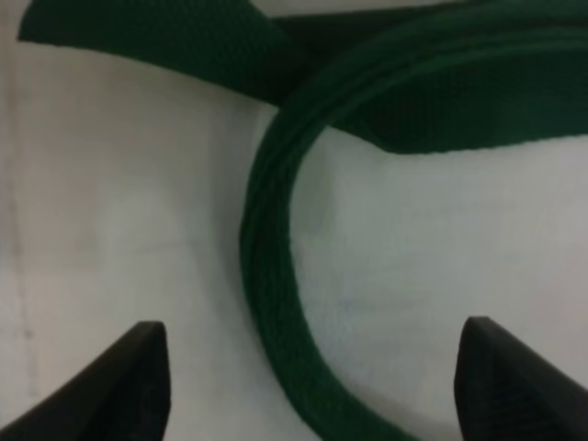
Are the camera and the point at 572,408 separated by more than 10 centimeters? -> Nope.
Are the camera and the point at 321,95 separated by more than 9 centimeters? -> Yep.
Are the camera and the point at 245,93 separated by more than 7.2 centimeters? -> Yep.
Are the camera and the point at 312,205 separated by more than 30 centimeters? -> Nope.
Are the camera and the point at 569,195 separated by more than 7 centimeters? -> Yep.
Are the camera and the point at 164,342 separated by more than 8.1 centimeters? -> Yep.
